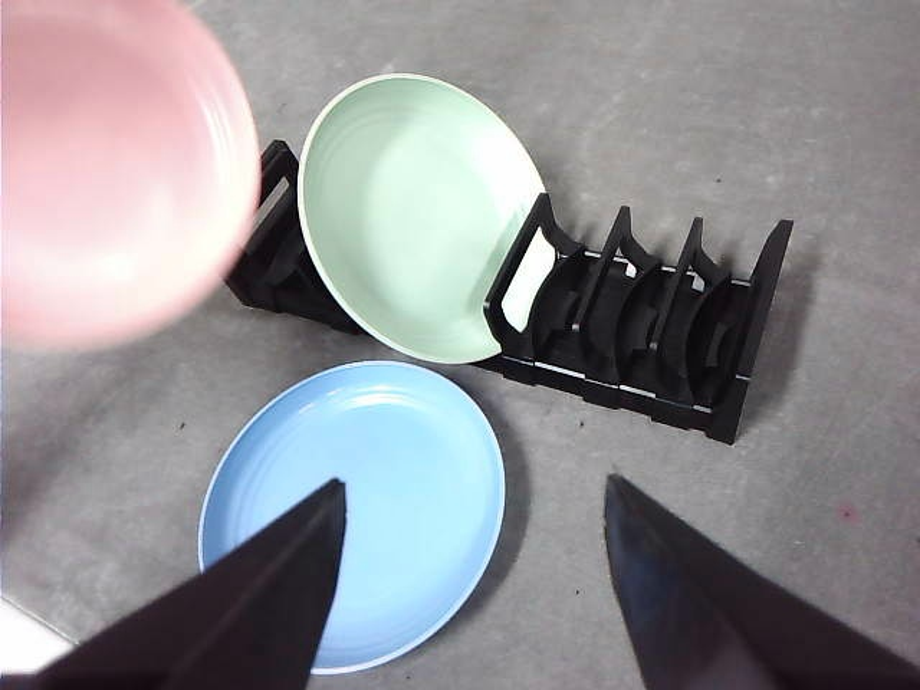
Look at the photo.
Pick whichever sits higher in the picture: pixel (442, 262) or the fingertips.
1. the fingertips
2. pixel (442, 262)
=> 2
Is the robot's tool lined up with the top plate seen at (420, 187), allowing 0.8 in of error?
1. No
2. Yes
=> 1
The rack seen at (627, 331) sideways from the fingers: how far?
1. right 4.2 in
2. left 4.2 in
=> 1
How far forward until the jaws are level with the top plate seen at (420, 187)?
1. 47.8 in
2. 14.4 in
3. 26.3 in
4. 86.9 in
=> 2
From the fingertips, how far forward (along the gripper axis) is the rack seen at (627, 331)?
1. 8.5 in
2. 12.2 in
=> 2
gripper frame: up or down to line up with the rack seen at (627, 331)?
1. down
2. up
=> 1
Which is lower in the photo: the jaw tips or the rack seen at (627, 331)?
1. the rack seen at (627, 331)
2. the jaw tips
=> 2
